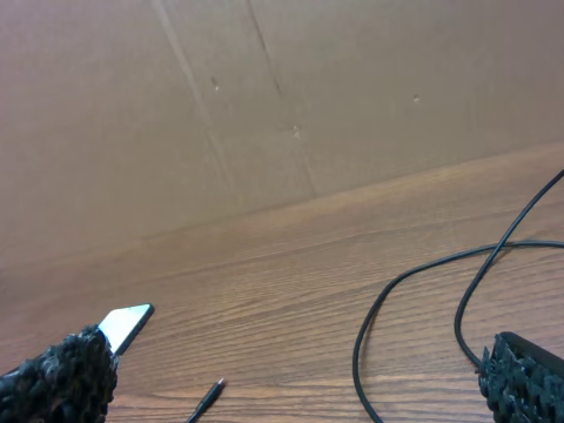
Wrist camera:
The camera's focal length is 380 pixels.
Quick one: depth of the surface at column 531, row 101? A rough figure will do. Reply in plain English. It's roughly 20 in from the lens.
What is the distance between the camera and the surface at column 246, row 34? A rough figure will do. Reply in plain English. It's 22 in away.
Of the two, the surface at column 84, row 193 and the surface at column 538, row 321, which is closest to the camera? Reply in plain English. Should be the surface at column 538, row 321.
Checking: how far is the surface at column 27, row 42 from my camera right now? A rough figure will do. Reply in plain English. I'd estimate 26 in.
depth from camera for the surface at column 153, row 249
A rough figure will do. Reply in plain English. Estimated at 28 in.
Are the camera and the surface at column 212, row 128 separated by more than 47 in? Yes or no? No
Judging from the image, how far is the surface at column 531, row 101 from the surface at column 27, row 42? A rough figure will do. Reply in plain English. ~31 in
